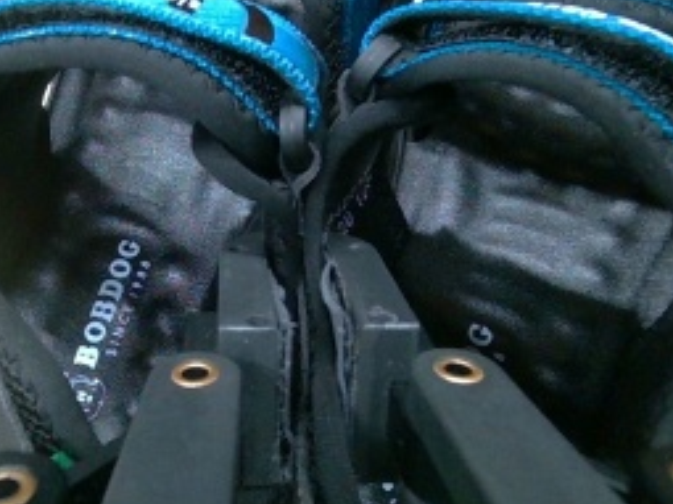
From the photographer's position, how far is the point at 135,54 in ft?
0.245

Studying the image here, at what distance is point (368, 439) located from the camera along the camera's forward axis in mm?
79

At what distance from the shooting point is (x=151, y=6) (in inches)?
2.92

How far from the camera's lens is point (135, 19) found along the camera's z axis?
0.075 metres

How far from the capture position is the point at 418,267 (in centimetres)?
14.7

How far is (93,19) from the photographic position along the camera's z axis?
75 millimetres

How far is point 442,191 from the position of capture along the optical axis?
15.5 centimetres

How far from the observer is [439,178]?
0.156 metres
